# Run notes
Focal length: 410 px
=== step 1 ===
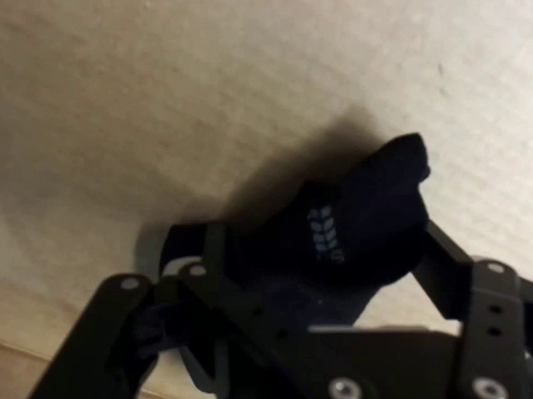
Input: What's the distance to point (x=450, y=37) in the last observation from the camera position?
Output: 15 cm
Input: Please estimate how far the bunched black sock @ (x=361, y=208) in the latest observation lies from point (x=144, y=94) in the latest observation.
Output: 9 cm
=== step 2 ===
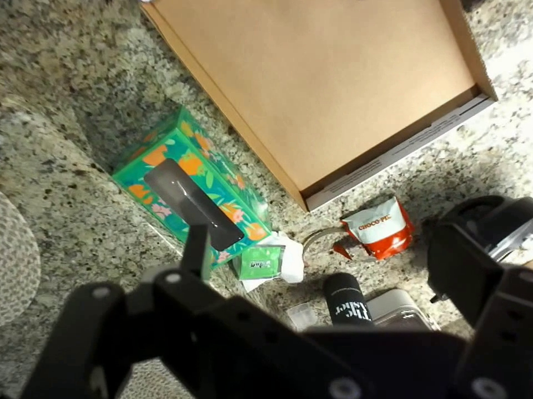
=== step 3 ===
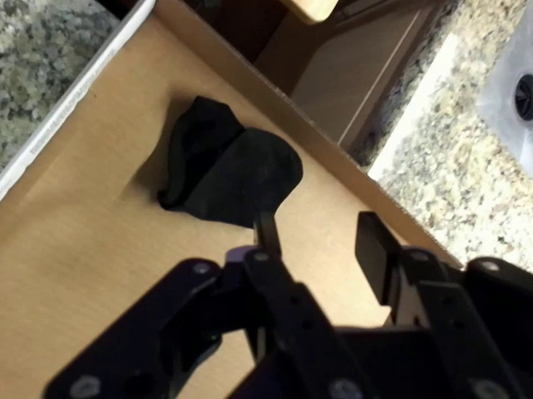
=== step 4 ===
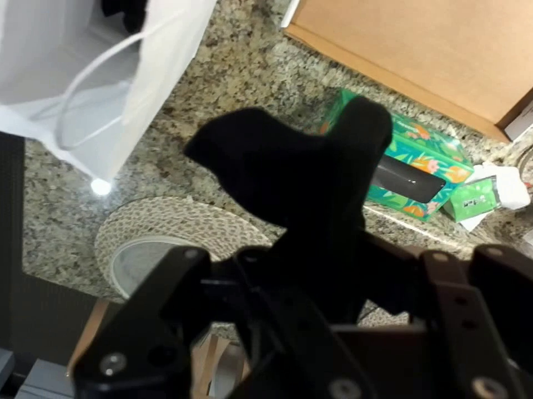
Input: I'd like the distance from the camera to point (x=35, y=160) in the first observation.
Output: 15 cm
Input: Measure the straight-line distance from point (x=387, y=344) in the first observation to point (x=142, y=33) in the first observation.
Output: 12 cm
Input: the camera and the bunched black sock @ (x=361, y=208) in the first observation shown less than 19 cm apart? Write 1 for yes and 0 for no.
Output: 1
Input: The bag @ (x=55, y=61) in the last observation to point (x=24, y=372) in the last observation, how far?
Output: 353 cm
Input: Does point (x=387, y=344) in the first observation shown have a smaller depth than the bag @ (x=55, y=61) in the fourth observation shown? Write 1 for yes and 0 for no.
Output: 1
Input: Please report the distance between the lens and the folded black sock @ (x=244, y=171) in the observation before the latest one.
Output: 34 cm
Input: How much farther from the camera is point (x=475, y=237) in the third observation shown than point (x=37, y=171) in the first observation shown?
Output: 36 cm
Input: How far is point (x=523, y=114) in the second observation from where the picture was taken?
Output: 66 cm
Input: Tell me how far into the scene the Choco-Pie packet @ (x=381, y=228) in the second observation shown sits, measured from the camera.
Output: 71 cm
